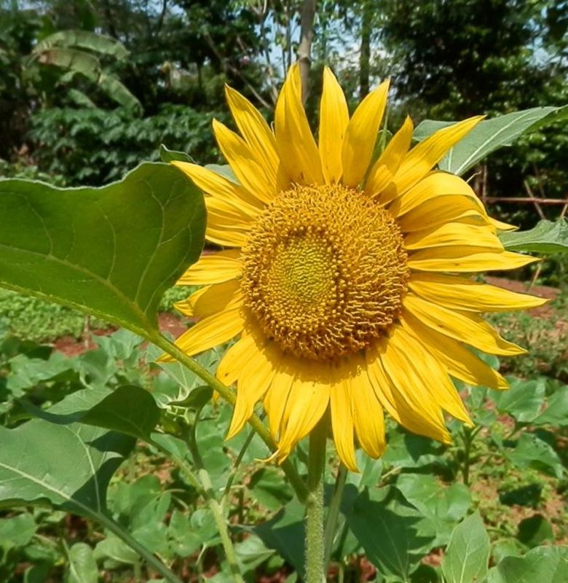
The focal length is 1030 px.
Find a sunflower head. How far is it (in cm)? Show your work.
Location: (345, 273)
Endpoints: (284, 84), (412, 431)
Size in the image = sqrt((412 - 284)^2 + (431 - 84)^2) = 370 px
Actual size ≈ 20.5 cm
Depth = focal length * actual size / size in the image = 1030 * 20.5 / 370 = 57.1 cm
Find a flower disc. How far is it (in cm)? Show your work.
Location: (325, 270)
Endpoints: (323, 359), (328, 184)
Size in the image = sqrt((328 - 323)^2 + (359 - 184)^2) = 175 px
Actual size ≈ 9.8 cm
Depth = focal length * actual size / size in the image = 1030 * 9.8 / 175 = 57.7 cm
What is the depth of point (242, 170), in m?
0.596
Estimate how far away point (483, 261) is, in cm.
54.1
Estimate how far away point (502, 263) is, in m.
0.533
